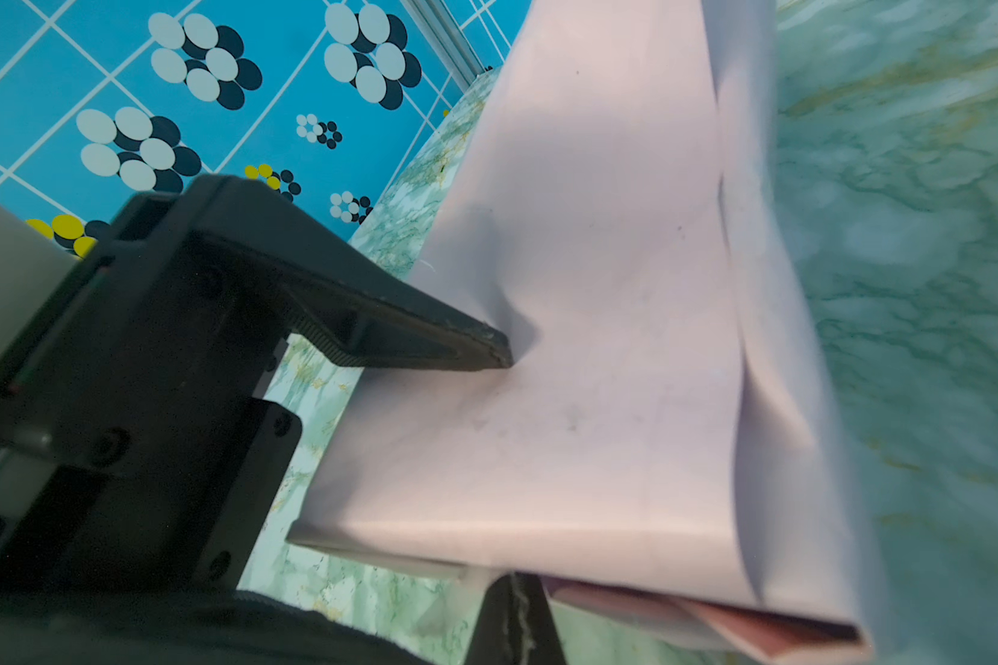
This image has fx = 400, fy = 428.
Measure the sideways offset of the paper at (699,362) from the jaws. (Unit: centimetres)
right: 3.4 centimetres
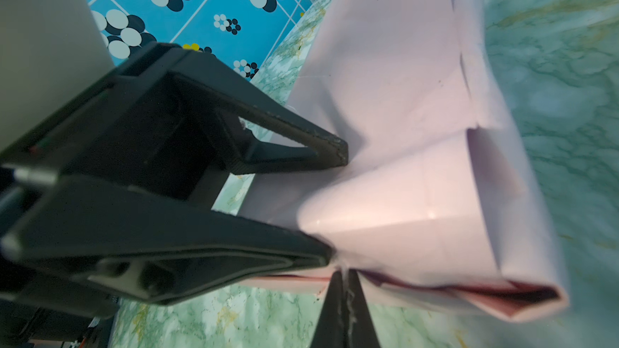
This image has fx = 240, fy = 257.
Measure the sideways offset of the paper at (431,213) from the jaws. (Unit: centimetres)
right: 2.4 centimetres
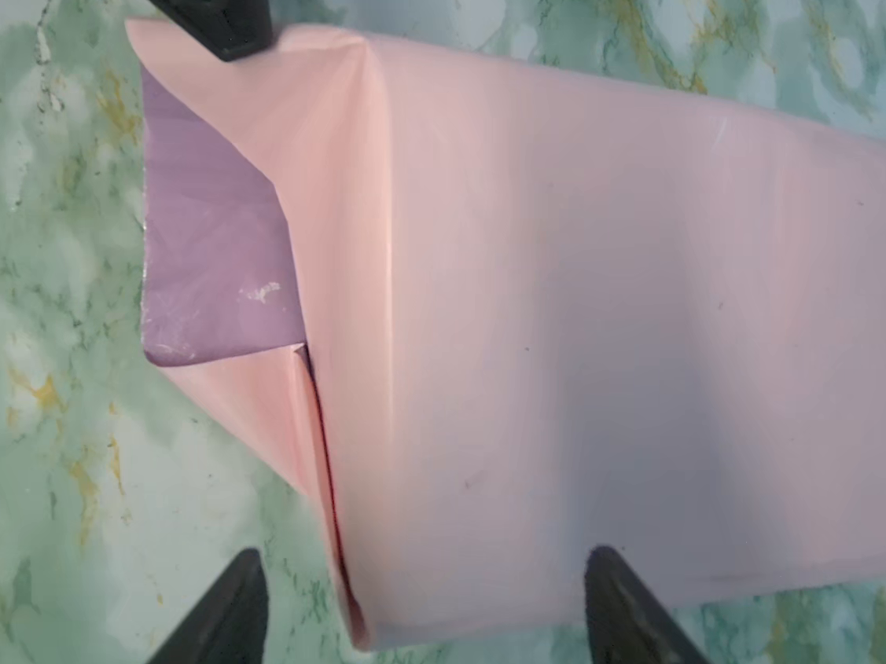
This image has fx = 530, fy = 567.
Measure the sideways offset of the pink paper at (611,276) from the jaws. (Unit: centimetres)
right: 5.2 centimetres
